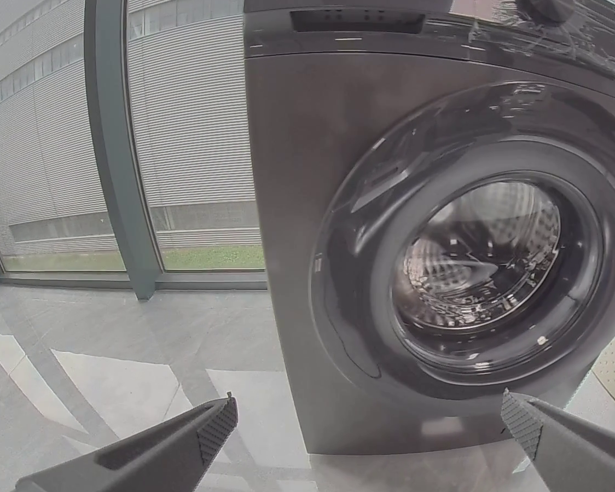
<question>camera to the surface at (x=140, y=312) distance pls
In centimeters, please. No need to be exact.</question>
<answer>Looks like 112 cm.</answer>
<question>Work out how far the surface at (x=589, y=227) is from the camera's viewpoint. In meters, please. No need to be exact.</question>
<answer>I'd say 0.25 m.</answer>
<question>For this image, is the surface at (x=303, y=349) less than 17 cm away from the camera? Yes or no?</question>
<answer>no</answer>
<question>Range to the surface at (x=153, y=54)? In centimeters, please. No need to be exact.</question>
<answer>I'd estimate 91 cm.</answer>
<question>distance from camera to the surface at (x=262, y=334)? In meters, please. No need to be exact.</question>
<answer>Estimated at 0.95 m.</answer>
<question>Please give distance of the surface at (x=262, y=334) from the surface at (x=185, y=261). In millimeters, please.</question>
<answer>Just about 564 mm.</answer>
